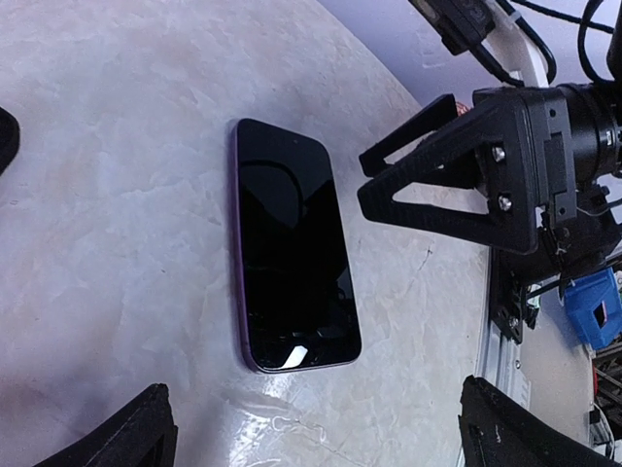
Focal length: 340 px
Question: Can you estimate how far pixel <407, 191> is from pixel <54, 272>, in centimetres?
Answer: 27.8 centimetres

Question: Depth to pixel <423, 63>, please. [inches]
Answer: 18.4 inches

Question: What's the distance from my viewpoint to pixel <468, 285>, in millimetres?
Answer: 311 millimetres

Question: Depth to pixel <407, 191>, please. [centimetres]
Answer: 30.6 centimetres

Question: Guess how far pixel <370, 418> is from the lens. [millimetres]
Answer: 176 millimetres

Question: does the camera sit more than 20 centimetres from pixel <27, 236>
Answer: no

